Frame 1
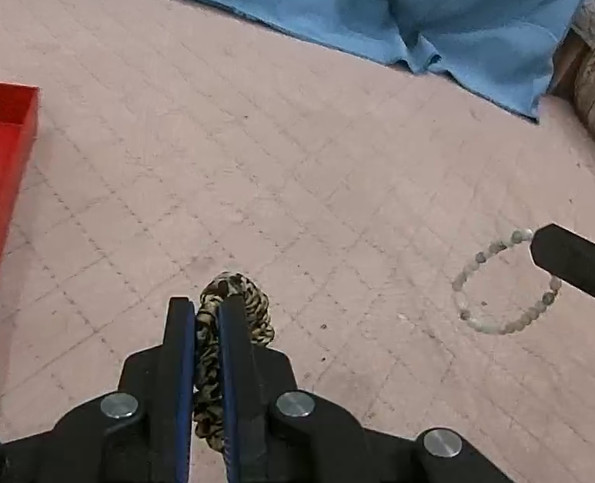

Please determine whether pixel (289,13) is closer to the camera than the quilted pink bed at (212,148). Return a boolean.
false
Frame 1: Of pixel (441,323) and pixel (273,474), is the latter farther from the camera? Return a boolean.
false
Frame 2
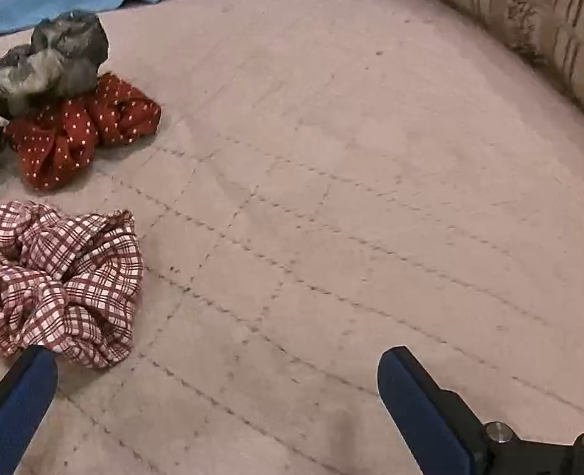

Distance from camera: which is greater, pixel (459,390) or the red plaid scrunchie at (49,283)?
pixel (459,390)
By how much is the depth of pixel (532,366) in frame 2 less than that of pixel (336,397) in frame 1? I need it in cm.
11.3
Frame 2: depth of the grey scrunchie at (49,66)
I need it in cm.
16.9
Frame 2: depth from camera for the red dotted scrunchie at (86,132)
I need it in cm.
18.4
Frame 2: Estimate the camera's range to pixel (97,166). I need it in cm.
20.0
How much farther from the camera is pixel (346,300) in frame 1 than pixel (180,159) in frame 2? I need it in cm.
10.2
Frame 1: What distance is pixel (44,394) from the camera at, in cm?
19.6
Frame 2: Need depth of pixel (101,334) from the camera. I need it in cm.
12.7
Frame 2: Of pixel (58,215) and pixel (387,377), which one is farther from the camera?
pixel (58,215)
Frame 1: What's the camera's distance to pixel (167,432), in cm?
7.6
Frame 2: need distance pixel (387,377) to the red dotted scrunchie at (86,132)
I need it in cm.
18.9
